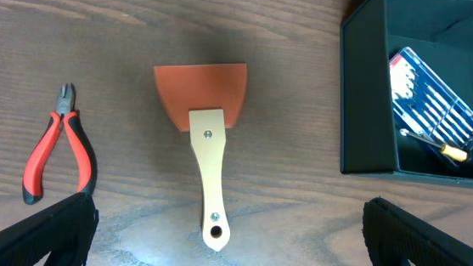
Which way would a fan aimed from the pliers @ (x=64, y=114) at the orange-bladed scraper @ (x=201, y=90) push the air, right or left as seen by the camera?
right
With columns numbered from the right edge, is the column shift that would bring the box @ (x=430, y=11) to the centre positive or negative?
positive
If an object sitting exactly at the photo's centre swapped places with the pliers @ (x=64, y=114), which way would that object move, left or right?
left
If this photo were printed as a transparency, would the box @ (x=430, y=11) appear on the left or right when viewed face-up?
right
